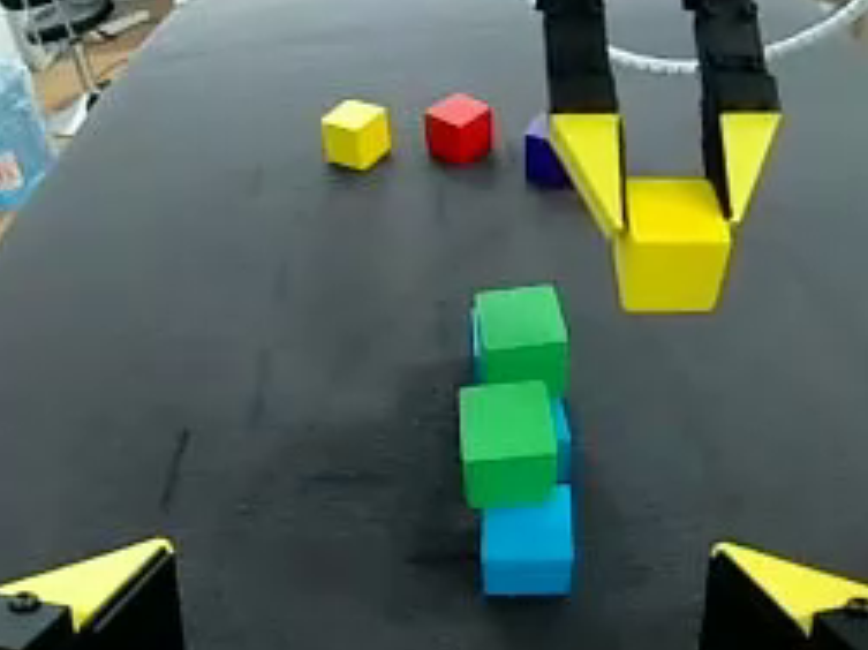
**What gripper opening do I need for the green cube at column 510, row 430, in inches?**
1.2 in

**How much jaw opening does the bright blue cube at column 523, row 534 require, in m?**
0.030 m

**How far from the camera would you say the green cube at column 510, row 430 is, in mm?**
232 mm

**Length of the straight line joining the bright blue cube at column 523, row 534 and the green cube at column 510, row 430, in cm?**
3.7 cm

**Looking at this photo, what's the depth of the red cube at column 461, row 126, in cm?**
43.0 cm

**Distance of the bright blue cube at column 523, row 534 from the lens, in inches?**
9.2 in

